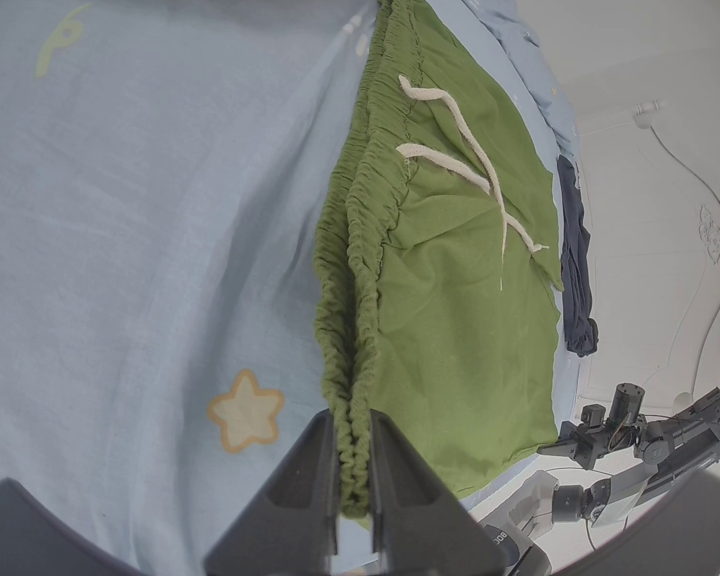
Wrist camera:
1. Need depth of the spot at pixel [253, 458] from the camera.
9.7 cm.
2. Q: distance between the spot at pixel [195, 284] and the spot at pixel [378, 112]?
13.2 cm.
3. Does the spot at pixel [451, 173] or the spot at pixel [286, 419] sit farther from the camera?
The spot at pixel [451, 173].
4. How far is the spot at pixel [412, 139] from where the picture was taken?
13.7 cm.
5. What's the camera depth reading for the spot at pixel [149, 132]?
7.1 cm.
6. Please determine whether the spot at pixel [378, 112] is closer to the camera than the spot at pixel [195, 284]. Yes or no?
No.
